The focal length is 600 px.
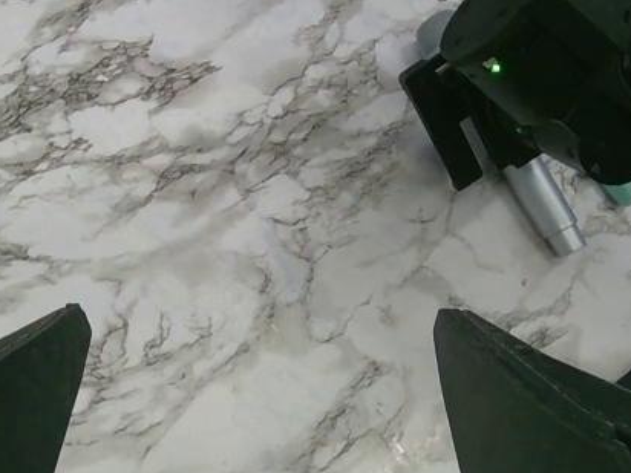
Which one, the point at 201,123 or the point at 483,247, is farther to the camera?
the point at 483,247

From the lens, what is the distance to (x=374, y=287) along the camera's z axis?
0.452 m

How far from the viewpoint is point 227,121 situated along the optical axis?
46.2cm

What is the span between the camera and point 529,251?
1.677 feet

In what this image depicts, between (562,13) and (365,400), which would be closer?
(562,13)

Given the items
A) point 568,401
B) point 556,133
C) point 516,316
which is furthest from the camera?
point 516,316

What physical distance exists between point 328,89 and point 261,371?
0.792 feet

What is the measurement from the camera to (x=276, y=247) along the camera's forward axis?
1.436ft

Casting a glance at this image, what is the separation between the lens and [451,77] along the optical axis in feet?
1.297

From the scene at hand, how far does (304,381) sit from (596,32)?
269mm

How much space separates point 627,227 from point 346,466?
0.349 metres

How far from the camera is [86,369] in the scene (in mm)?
366

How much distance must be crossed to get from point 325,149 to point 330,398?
0.638ft

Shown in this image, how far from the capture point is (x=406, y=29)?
1.830ft

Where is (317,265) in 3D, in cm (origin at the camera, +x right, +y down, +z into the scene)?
(0.1, 2.2, 44.3)

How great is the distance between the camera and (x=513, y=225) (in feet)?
1.692

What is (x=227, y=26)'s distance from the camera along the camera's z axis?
19.46 inches

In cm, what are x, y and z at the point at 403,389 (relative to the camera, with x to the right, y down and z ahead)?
(6.3, 11.0, 43.0)

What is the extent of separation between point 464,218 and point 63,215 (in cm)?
31.1

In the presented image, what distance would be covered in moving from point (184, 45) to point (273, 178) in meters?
0.131

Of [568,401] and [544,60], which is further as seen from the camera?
[544,60]

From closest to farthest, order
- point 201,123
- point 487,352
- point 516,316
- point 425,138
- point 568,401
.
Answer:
point 568,401 < point 487,352 < point 201,123 < point 516,316 < point 425,138

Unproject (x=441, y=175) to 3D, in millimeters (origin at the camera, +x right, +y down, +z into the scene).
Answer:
(106, -51, 510)
